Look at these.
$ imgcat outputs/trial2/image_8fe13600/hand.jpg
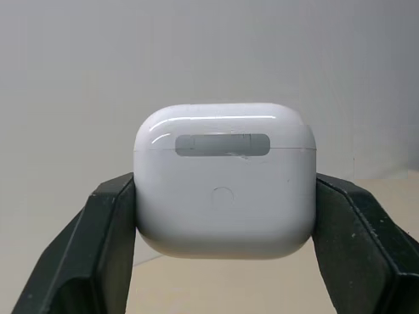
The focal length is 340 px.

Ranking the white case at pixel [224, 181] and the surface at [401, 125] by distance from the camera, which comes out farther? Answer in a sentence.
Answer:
Of the white case at pixel [224, 181] and the surface at [401, 125], the camera is farther from the surface at [401, 125].
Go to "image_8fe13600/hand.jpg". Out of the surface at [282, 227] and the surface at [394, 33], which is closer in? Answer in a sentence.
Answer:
Between the surface at [282, 227] and the surface at [394, 33], the one closer to the camera is the surface at [282, 227].
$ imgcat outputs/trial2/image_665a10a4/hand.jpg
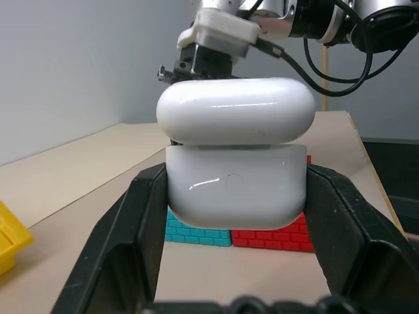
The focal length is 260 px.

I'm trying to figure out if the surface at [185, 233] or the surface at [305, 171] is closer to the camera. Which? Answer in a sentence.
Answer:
Of the surface at [185, 233] and the surface at [305, 171], the lower depth value goes to the surface at [305, 171].
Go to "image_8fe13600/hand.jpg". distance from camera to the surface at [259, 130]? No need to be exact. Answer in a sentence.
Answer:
In camera coordinates, the surface at [259, 130] has a depth of 9 centimeters.
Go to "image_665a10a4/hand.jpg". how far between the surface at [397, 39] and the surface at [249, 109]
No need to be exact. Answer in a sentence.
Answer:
The straight-line distance between the surface at [397, 39] and the surface at [249, 109] is 31 centimeters.
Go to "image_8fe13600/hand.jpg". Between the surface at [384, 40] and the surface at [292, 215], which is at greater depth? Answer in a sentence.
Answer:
From the camera's viewpoint, the farther of the surface at [384, 40] and the surface at [292, 215] is the surface at [384, 40].
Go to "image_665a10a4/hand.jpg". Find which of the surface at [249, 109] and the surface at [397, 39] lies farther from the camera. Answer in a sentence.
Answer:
Of the surface at [249, 109] and the surface at [397, 39], the one with the larger depth is the surface at [397, 39].
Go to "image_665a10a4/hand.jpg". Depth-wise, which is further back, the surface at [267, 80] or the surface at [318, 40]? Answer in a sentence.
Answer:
Between the surface at [318, 40] and the surface at [267, 80], the one that lies farther from the camera is the surface at [318, 40].
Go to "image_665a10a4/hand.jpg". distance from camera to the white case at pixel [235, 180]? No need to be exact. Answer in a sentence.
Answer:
From the lens, the white case at pixel [235, 180] is about 9 centimeters away.
